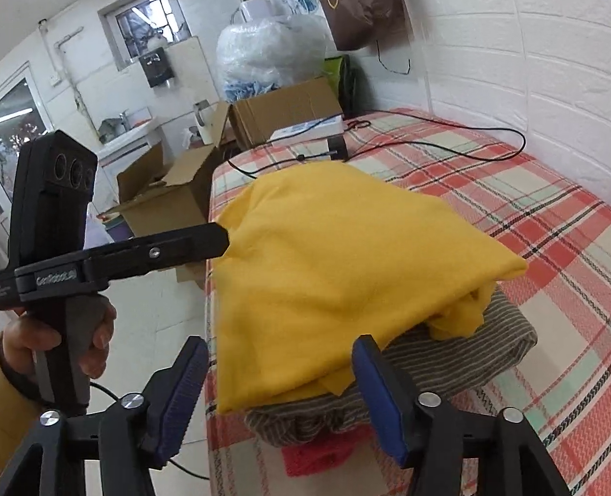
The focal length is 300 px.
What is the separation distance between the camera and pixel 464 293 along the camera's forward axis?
0.133 m

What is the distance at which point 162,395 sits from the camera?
2.85 inches

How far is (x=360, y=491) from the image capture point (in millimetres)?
130

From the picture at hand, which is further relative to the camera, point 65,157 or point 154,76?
point 154,76

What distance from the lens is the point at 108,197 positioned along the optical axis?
1801 millimetres

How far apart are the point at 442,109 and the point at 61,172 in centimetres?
77.1

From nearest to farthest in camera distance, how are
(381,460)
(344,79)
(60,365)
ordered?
(60,365)
(381,460)
(344,79)

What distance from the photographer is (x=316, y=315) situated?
142mm

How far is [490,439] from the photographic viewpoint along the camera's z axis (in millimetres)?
58

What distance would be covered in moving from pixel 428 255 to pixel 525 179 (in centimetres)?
32.3

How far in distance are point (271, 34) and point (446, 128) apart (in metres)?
0.687

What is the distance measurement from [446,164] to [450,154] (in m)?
0.049

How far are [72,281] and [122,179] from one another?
1152 mm

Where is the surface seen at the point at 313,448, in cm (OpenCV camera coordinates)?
(0.7, 12.2, 15.6)

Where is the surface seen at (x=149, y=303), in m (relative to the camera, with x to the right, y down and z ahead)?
(-0.844, 0.295, 1.472)

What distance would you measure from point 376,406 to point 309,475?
0.108 metres

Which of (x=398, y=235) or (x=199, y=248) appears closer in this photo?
(x=199, y=248)

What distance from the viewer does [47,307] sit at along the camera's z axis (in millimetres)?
114

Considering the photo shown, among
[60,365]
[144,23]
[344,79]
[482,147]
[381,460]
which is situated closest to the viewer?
[60,365]

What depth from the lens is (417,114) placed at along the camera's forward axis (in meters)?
0.672

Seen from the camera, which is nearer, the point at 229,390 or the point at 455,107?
the point at 229,390

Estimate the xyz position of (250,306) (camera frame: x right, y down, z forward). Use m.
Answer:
(-0.029, 0.031, 0.155)

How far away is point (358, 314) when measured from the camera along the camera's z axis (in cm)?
13.9
